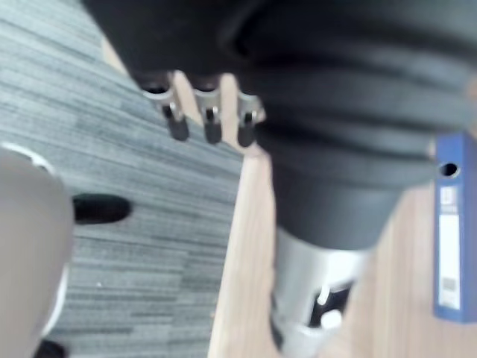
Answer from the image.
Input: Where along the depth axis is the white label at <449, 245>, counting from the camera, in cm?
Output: 33.1 centimetres from the camera.
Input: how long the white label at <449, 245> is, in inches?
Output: I'd guess 5.2 inches.
